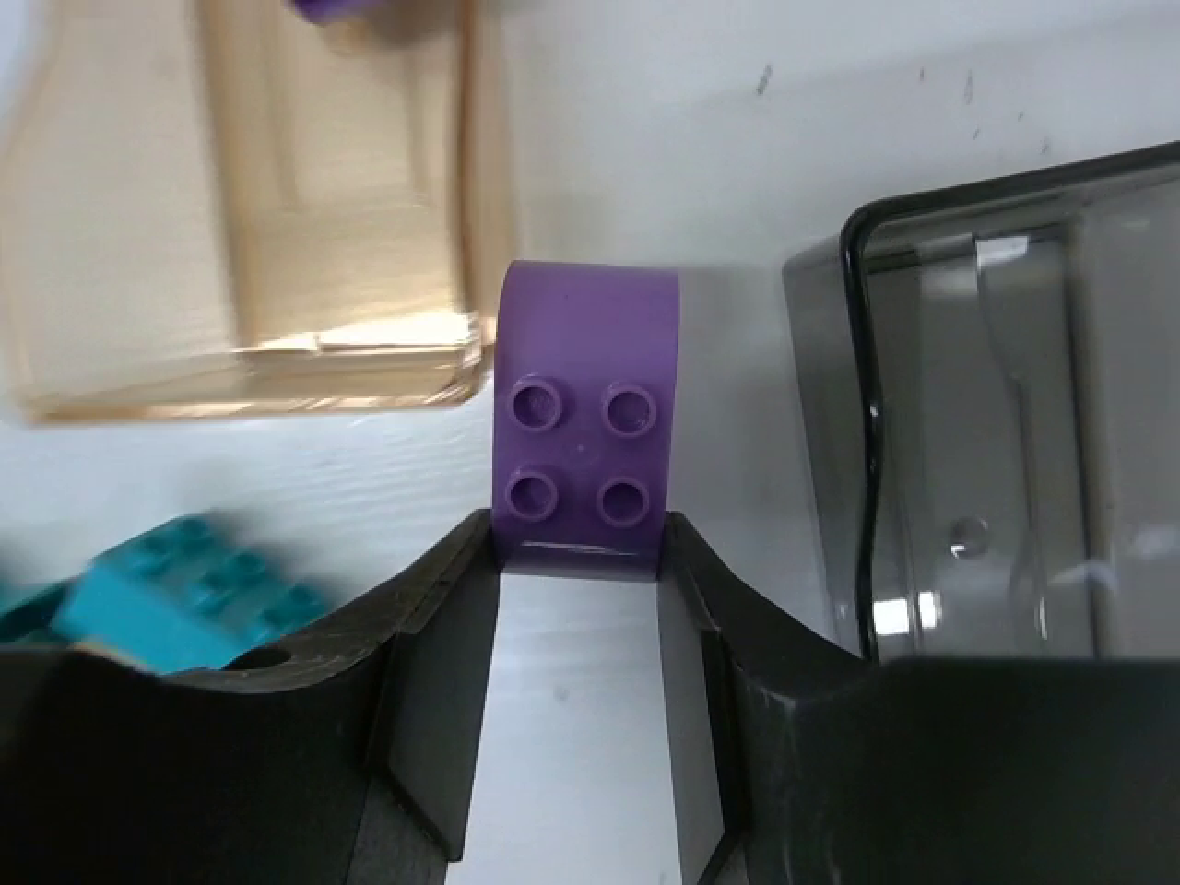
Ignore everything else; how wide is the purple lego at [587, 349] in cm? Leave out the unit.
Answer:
3
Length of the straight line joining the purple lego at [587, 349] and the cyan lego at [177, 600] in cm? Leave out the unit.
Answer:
11
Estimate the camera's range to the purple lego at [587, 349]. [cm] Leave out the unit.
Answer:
13
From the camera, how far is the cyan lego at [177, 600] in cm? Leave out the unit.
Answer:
16
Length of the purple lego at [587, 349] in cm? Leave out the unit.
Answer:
6
